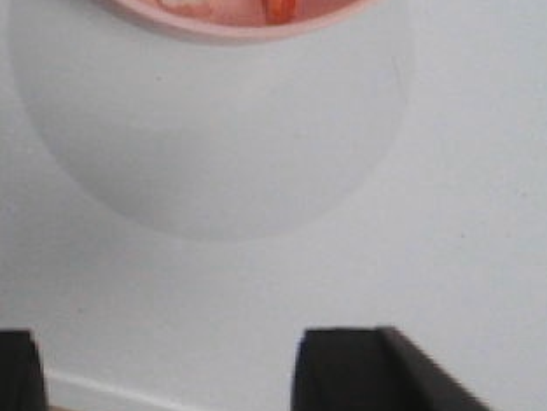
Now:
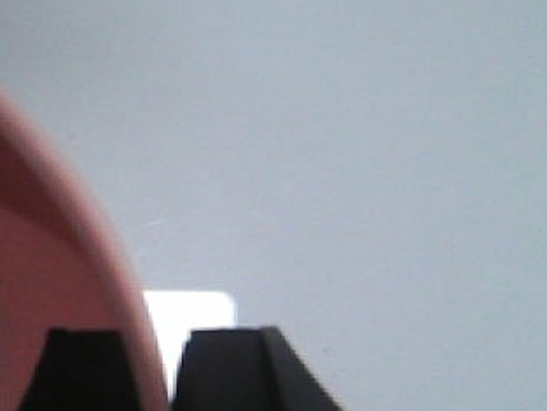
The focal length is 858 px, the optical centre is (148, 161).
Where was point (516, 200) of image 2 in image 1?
out of view
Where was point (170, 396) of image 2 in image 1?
on the gripper
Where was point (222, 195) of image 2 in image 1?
out of view
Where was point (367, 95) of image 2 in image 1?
out of view
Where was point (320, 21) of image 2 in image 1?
out of view
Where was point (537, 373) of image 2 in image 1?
out of view
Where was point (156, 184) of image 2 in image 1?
out of view
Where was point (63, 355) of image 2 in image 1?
on the gripper
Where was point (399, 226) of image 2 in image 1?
out of view
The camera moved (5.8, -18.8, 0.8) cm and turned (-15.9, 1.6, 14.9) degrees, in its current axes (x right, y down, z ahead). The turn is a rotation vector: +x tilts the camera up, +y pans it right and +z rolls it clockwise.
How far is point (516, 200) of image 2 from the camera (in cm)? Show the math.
In image 1: out of view, so can't triangulate
Estimated depth ≈ 28.5 cm
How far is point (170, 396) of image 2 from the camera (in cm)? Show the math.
In image 1: it moves with the camera, so can't triangulate
Estimated depth ≈ 9.4 cm
